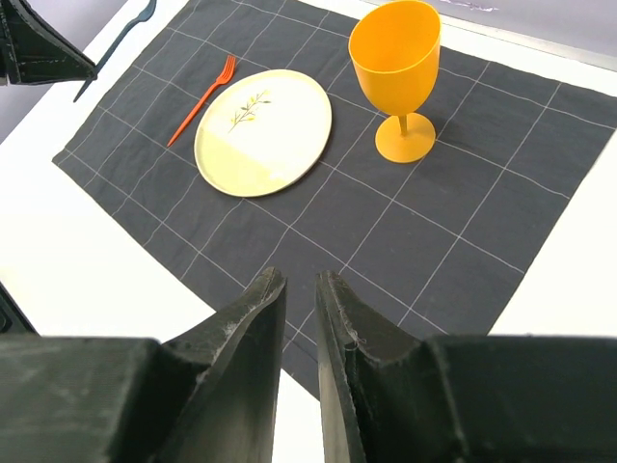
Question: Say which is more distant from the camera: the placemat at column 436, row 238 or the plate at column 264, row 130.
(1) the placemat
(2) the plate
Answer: (2) the plate

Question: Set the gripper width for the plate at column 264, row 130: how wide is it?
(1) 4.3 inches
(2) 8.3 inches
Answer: (2) 8.3 inches

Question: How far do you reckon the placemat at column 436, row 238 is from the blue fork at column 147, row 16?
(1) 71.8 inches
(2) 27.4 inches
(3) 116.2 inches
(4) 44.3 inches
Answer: (2) 27.4 inches

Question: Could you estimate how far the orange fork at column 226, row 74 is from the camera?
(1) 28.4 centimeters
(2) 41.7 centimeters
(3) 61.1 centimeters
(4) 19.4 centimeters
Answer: (3) 61.1 centimeters

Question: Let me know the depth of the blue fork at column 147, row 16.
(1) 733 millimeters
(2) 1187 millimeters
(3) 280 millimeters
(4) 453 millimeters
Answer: (1) 733 millimeters

